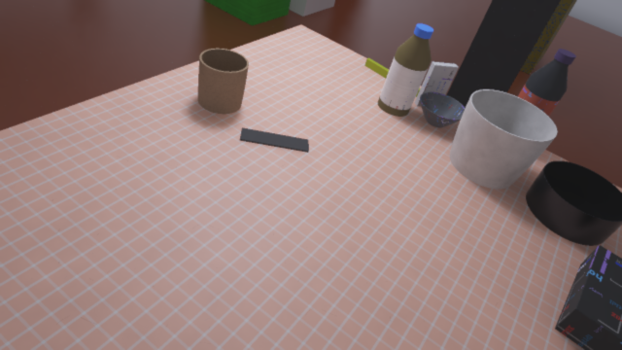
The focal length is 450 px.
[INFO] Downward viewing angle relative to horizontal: 39 deg
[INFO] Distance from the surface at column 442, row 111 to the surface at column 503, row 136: 22 cm
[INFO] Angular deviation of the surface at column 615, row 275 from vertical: 90 deg
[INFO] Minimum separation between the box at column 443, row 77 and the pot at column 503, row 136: 11 cm
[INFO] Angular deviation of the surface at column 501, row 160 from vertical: 6 deg
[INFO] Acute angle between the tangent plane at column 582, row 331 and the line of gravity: 0 deg
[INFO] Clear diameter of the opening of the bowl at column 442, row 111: 9 cm
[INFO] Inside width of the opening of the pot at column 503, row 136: 14 cm
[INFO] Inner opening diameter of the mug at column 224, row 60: 7 cm
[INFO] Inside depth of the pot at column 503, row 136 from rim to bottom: 10 cm
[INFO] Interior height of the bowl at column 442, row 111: 4 cm
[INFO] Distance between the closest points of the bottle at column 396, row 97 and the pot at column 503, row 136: 10 cm
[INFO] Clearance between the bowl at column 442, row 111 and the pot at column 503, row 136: 2 cm
